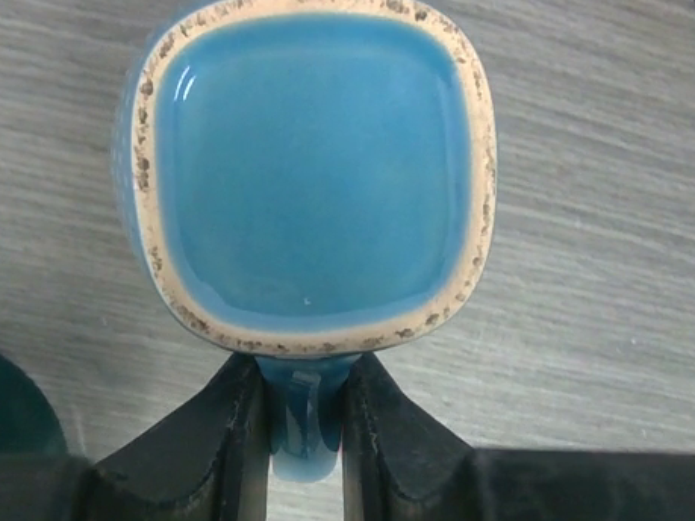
please estimate depth for the spot at (112, 358)
A: 0.194 m B: 0.133 m C: 0.063 m D: 0.091 m

A

Tell me which of the spot at (296, 246) and the spot at (626, 405) is more distant from the lens.
A: the spot at (626, 405) B: the spot at (296, 246)

A

does the camera sit more than 0.14 m from the spot at (196, 217)
A: Yes B: No

B

The spot at (155, 438) is how far from the camera?
A: 0.089 m B: 0.047 m C: 0.024 m D: 0.171 m

A

what depth is the spot at (477, 386) at
A: 0.131 m B: 0.211 m

B

Give the depth of the spot at (65, 243) relative to the camera.
A: 0.185 m B: 0.095 m C: 0.048 m

A

What's the distance between the spot at (196, 217) and the spot at (155, 438)?
A: 0.064 m B: 0.031 m C: 0.015 m

B

Let me check the distance from the spot at (626, 405) to the spot at (112, 358).
A: 0.166 m B: 0.324 m C: 0.630 m D: 0.085 m

A

